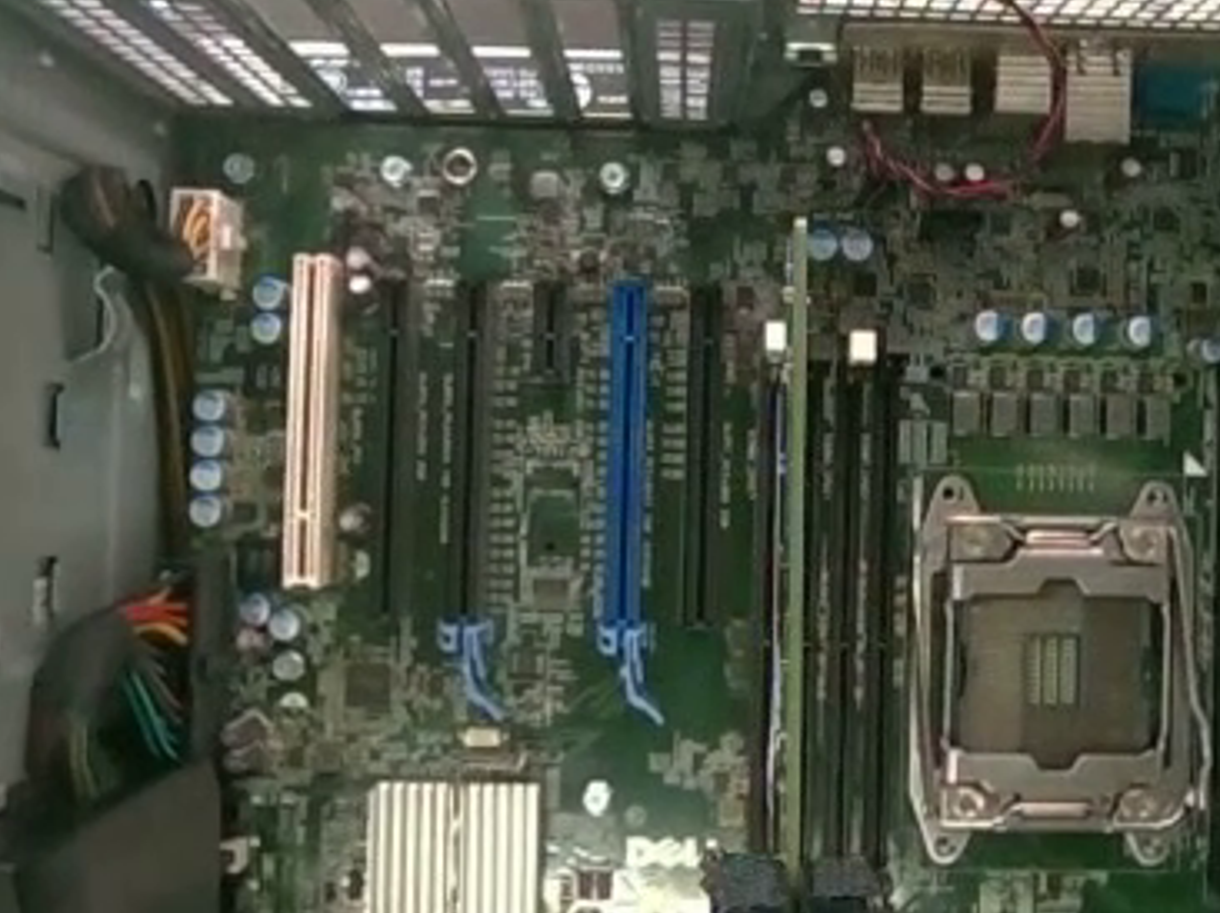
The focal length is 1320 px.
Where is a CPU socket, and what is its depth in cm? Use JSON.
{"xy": [1055, 691], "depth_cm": 35.3}
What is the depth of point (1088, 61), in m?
0.33
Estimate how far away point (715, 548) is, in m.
0.35
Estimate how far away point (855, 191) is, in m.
0.36
